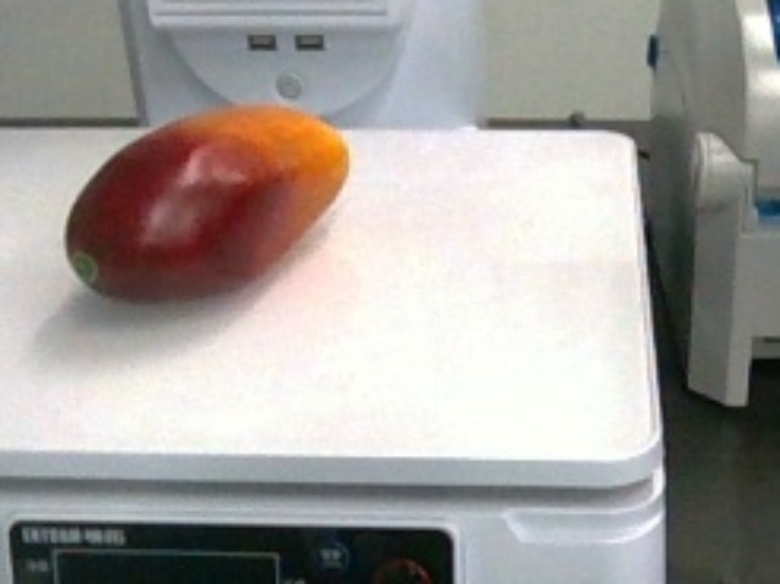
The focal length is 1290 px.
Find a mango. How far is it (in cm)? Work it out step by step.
Position in the image: (207, 198)
Opposite edges: (181, 122), (237, 291)
Span in the image = sqrt((237 - 181)^2 + (291 - 122)^2) = 178 px
Physical span: about 6.0 cm
Distance = focal length * physical span / span in the image = 1290 * 6.0 / 178 = 43.5 cm
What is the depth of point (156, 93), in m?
0.682
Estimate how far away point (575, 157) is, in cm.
56.9
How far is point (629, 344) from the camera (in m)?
0.420
